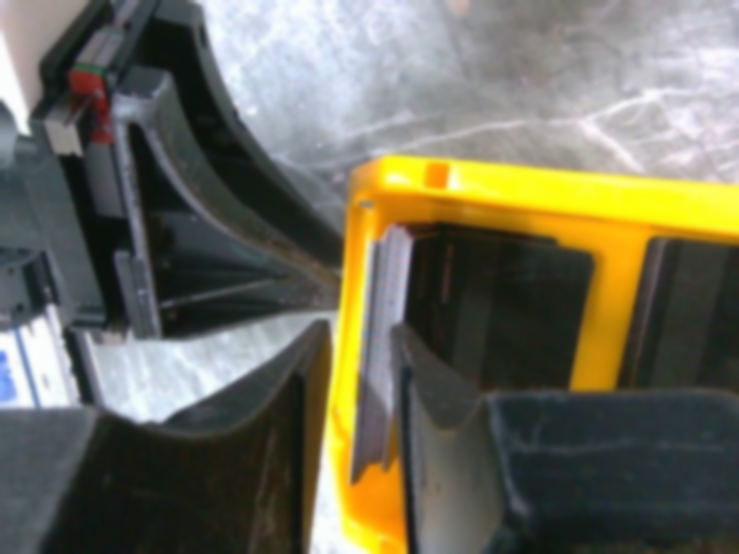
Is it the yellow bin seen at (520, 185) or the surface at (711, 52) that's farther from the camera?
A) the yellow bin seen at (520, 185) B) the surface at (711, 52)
B
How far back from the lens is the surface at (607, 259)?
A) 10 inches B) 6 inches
B
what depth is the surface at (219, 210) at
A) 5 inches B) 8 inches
A
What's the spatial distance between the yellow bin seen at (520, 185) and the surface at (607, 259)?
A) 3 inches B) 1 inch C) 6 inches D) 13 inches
A
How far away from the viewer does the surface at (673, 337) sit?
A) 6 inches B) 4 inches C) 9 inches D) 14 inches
A
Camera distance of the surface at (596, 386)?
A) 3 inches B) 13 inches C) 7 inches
C
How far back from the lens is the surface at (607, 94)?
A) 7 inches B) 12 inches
A
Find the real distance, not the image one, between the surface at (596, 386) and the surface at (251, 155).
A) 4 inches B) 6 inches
B
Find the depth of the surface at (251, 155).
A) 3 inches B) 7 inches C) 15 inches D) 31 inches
B
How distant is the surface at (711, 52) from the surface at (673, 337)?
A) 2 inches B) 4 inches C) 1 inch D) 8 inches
B
